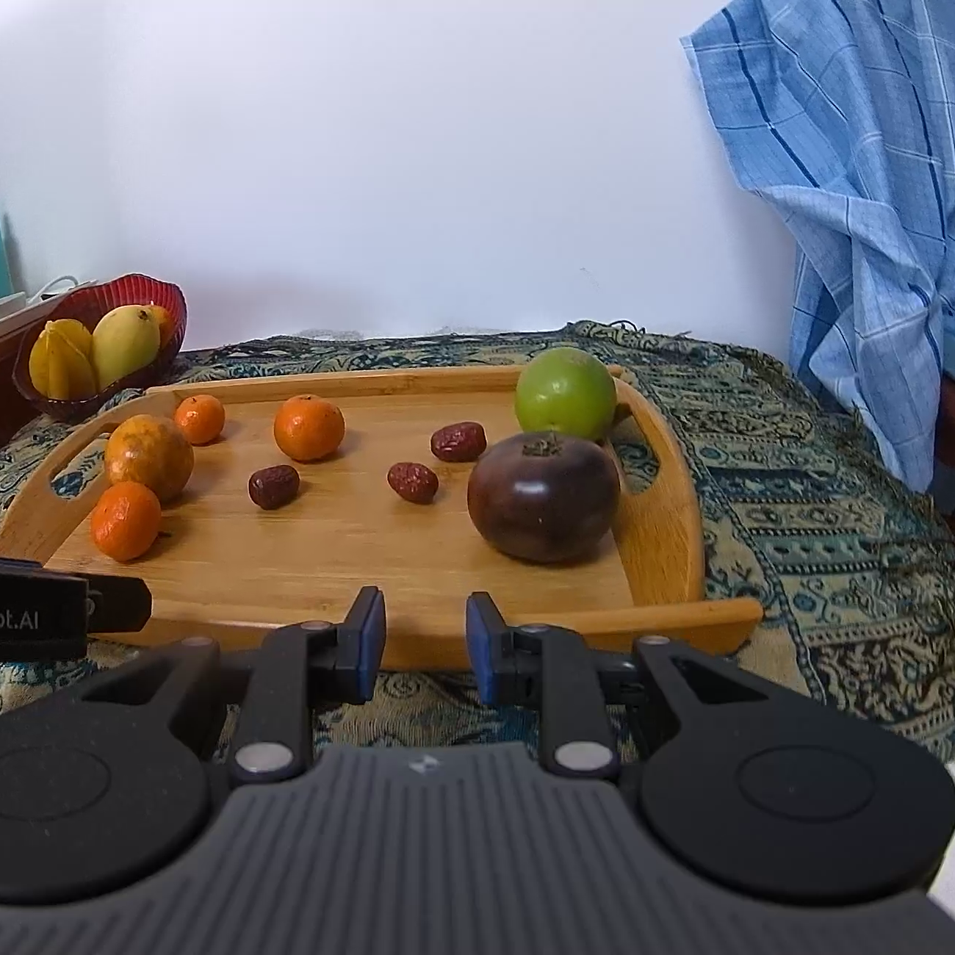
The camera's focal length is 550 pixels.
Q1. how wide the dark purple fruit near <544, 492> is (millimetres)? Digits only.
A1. 62

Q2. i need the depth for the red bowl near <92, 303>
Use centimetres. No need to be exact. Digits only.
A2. 58

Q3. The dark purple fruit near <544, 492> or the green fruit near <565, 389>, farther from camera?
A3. green fruit

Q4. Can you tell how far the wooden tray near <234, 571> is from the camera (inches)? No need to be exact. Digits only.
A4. 9

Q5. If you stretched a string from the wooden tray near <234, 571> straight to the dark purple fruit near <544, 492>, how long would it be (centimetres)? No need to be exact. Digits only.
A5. 14

